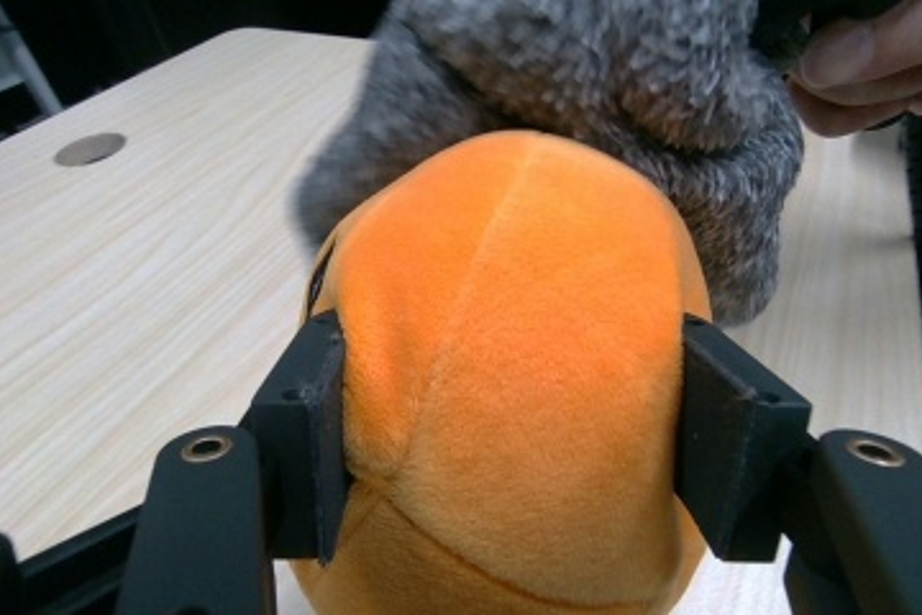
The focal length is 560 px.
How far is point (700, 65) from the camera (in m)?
0.116
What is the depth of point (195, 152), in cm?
39.3
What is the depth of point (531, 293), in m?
0.079
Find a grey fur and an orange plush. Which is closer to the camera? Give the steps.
Grey fur: pixel (631, 75), depth ≈ 11.8 cm
Orange plush: pixel (510, 288), depth ≈ 7.9 cm
Compare the depths: 7.9 < 11.8
Closer: orange plush
